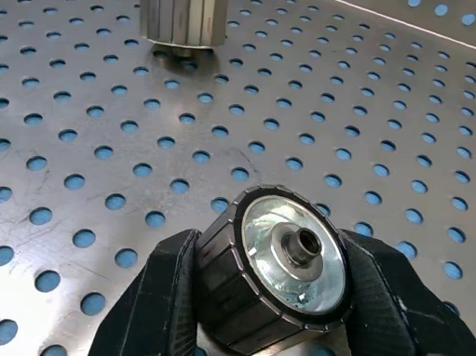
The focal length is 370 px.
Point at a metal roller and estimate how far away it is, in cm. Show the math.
Pixel: (271, 281)
Endpoints: (236, 199), (295, 343)
Span in pixels = sqrt((295 - 236)^2 + (343 - 199)^2) = 156 px
Actual span: about 3.7 cm
Distance from the camera = focal length * actual span / span in pixels = 370 * 3.7 / 156 = 8.8 cm
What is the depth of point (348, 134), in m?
0.165
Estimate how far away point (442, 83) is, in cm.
20.4
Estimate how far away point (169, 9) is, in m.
0.155
